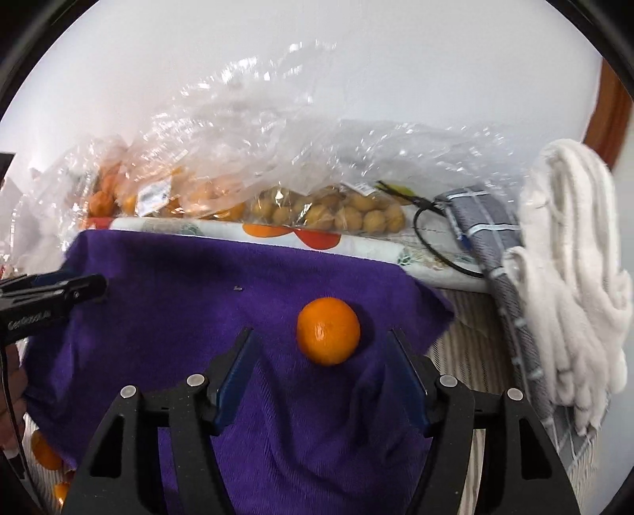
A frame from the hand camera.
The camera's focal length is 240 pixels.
the spot at (x=513, y=365) vs the spot at (x=212, y=105) closest: the spot at (x=513, y=365)
the grey checked cloth at (x=484, y=234) observed depth: 173 millimeters
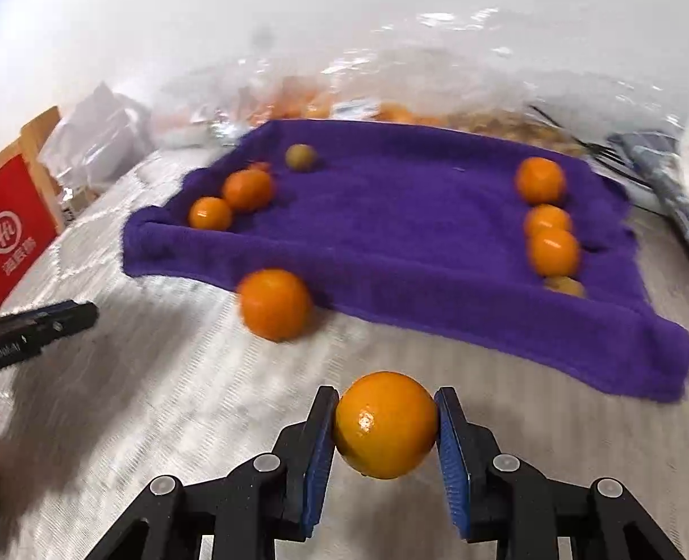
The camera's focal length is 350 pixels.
the spot at (x=111, y=362) vs the orange at (x=385, y=425) closest: the orange at (x=385, y=425)
the spot at (x=582, y=354) observed depth: 145 millimeters
